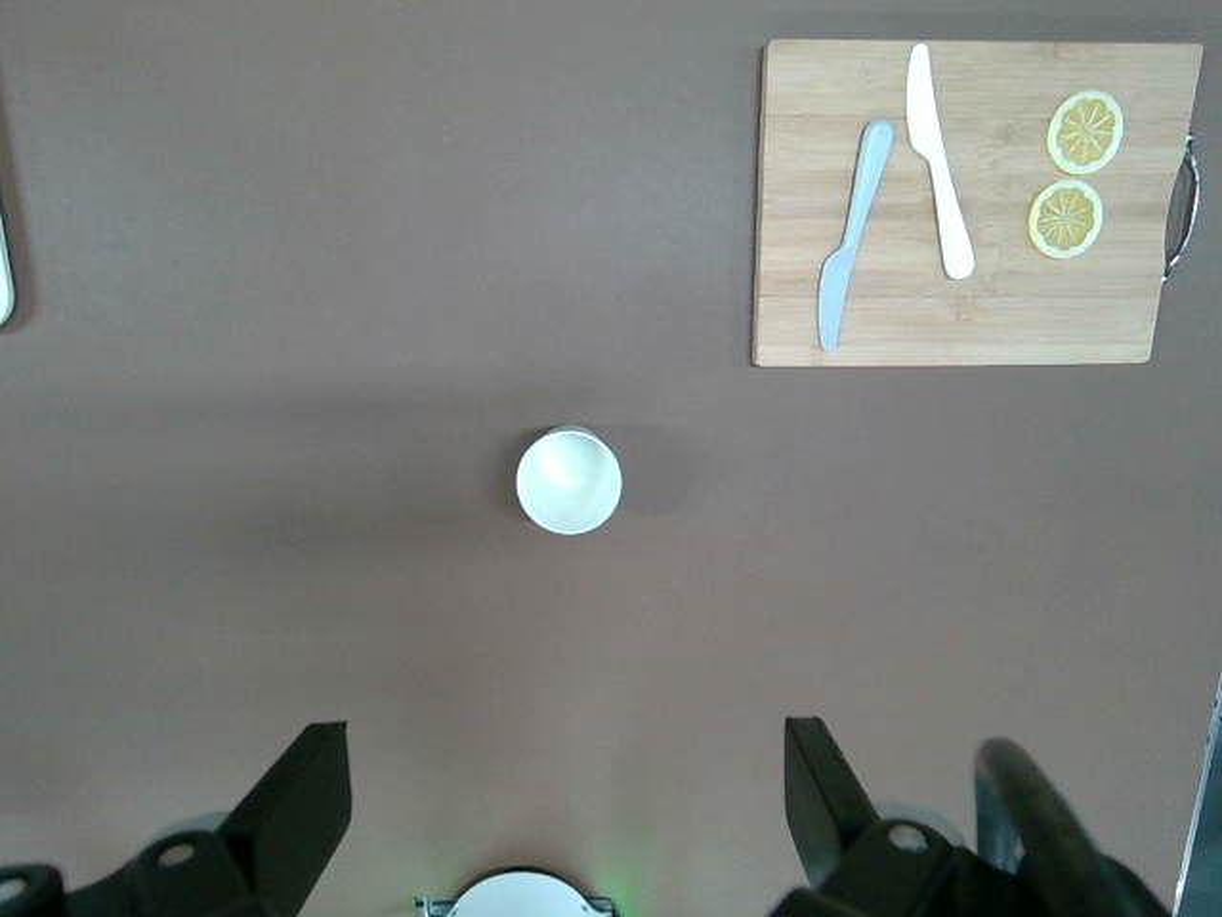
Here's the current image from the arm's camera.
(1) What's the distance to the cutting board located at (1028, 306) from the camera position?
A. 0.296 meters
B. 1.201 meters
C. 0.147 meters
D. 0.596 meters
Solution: D
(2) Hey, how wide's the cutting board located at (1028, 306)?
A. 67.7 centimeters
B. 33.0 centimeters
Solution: B
